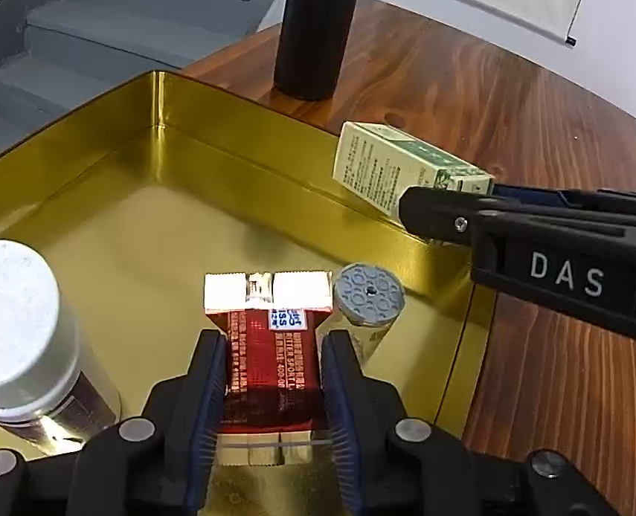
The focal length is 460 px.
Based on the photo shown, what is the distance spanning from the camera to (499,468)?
0.076m

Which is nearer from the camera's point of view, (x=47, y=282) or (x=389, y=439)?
(x=389, y=439)

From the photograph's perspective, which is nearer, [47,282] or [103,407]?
[47,282]

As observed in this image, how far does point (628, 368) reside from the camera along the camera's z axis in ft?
0.889

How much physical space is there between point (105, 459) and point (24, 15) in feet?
6.434

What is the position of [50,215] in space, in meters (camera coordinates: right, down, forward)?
(-0.167, -0.025, 0.252)

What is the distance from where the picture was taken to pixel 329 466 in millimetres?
193

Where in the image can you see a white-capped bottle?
[1, 334]

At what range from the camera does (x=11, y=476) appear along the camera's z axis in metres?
0.060

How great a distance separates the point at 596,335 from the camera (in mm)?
286

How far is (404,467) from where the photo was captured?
76mm

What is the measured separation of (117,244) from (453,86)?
1.485 ft

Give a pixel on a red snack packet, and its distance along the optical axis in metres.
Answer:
[272, 357], 0.117 metres

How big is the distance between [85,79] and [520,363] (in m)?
1.651

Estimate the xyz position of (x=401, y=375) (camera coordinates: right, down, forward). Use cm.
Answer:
(4.5, 6.2, 23.5)

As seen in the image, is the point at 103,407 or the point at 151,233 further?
the point at 151,233

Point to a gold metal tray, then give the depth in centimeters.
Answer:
(164, 163), 30.7 centimeters

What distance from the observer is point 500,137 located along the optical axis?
18.07 inches

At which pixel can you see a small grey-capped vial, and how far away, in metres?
(369, 297), 0.191 metres

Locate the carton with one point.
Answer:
(395, 167)

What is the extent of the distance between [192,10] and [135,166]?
1.377 metres

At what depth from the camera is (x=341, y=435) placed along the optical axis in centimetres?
8.8
